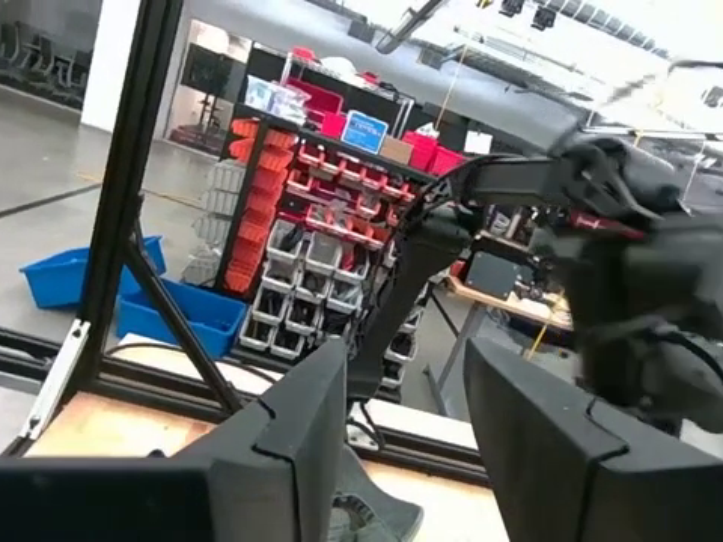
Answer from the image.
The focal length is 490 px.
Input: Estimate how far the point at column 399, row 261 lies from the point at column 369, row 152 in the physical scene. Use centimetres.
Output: 170.2 cm
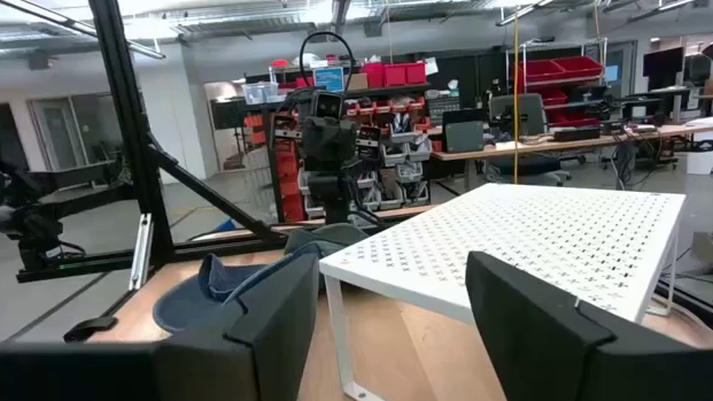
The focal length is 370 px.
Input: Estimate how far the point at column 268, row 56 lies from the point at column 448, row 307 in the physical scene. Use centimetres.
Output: 575.0 cm
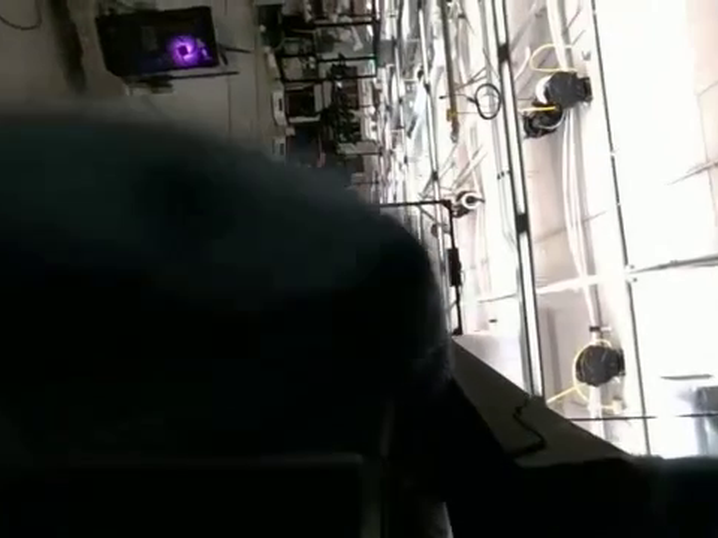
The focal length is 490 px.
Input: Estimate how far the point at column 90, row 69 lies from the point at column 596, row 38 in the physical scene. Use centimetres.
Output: 326.1 cm
